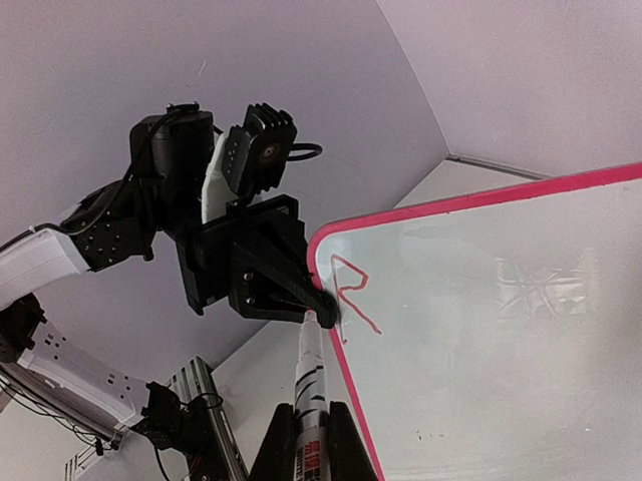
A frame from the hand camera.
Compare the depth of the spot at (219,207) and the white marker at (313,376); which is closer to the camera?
The white marker at (313,376).

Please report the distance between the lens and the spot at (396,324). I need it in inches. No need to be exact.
Approximately 7 inches.

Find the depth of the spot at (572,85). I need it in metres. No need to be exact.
Approximately 0.38 metres.

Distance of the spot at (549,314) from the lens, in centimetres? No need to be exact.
Approximately 13 centimetres.

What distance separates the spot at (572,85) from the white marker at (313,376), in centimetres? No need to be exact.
Approximately 56 centimetres.

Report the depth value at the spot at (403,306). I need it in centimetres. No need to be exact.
Approximately 18 centimetres.

